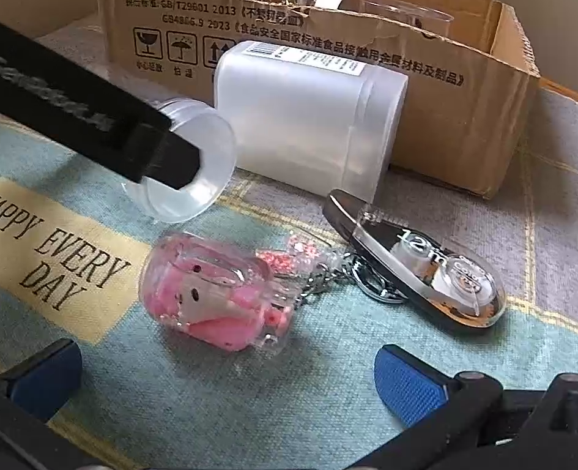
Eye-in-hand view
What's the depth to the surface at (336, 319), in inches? 6.8 in
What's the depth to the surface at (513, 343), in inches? 6.7 in
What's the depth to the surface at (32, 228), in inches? 7.4 in
